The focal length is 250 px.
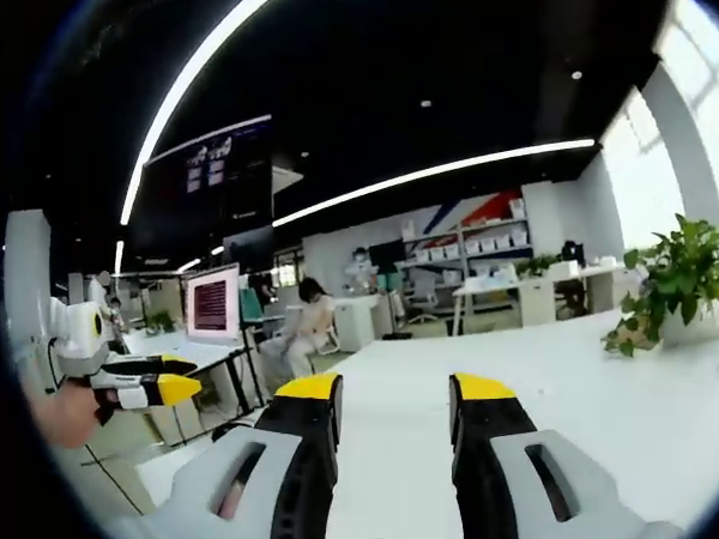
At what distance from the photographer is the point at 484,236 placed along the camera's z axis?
488.2cm

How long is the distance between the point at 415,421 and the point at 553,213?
5.514 m

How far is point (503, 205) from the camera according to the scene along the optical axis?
15.394 ft

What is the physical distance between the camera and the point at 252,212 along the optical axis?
0.661 metres

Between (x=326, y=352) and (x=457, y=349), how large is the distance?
65.96 inches

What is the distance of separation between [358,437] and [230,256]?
1761mm

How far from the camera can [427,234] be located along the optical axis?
5.632 m

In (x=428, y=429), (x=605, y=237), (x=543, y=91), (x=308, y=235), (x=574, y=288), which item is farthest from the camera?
(x=308, y=235)

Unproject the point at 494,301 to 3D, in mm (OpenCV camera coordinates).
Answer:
(2492, 611, 4231)

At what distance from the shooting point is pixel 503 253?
4642 millimetres

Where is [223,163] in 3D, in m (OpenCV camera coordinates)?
(-0.435, -0.323, 0.662)

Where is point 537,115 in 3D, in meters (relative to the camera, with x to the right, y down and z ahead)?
(2.176, -1.961, 2.162)

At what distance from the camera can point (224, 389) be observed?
1.875m

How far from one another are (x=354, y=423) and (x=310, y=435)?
533mm

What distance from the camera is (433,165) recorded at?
369.2cm

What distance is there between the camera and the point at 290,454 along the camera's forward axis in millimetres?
55

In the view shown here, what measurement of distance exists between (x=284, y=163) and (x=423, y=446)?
329.8 centimetres

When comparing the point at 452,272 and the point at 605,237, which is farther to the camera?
the point at 452,272

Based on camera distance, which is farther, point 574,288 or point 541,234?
point 541,234

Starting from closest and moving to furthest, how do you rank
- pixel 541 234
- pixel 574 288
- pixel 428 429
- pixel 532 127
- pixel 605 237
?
pixel 428 429
pixel 532 127
pixel 574 288
pixel 605 237
pixel 541 234

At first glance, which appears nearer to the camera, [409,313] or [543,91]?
[543,91]

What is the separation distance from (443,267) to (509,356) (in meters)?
4.843

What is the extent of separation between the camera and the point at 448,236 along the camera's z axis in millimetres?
5327
